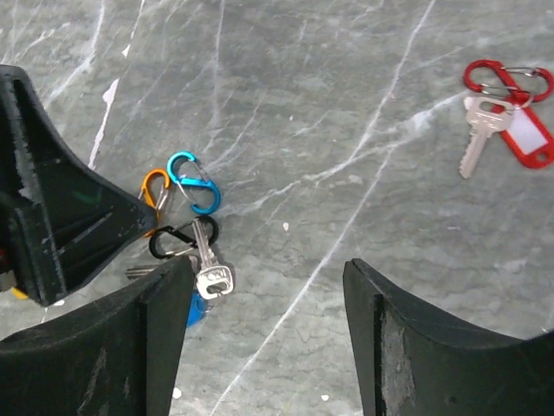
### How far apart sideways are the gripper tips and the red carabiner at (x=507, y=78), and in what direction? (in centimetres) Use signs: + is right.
14.2

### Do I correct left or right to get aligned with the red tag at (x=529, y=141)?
right

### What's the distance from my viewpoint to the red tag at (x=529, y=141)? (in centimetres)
23.4

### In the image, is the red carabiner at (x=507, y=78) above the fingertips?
yes

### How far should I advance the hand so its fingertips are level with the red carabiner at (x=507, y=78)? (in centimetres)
13.8

